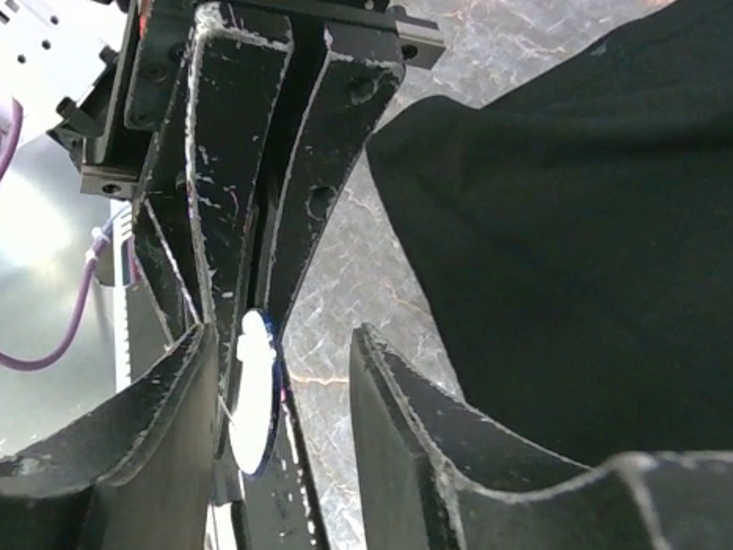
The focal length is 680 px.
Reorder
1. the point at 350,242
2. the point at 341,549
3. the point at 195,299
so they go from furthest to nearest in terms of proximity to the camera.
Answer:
the point at 350,242 → the point at 341,549 → the point at 195,299

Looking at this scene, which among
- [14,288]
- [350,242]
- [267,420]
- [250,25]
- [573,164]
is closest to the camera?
[250,25]

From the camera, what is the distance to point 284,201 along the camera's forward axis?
6.96 inches

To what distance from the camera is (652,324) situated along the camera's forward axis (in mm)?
366

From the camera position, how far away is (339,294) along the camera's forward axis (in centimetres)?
45.9

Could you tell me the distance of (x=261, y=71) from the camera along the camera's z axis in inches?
5.95

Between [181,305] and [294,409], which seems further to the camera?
[294,409]

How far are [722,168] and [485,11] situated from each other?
241 mm

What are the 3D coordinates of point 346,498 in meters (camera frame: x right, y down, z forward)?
(-0.012, 0.124, 0.380)

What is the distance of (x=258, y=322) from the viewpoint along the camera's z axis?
0.175 m

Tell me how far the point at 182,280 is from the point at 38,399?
39.2cm

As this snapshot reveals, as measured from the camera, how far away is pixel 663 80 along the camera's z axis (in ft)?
1.457

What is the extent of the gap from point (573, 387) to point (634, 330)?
0.043 meters

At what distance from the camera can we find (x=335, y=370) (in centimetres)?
42.8

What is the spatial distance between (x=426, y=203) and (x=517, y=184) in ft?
0.196

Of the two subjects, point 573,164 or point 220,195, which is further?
point 573,164

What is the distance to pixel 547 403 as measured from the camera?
0.364m

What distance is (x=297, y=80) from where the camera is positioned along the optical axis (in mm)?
166

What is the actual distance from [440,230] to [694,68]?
184mm

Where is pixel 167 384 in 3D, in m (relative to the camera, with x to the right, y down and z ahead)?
(-0.031, 0.017, 0.102)

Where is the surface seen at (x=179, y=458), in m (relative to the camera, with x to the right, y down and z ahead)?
(-0.025, 0.025, 0.089)

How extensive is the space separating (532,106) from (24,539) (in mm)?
471
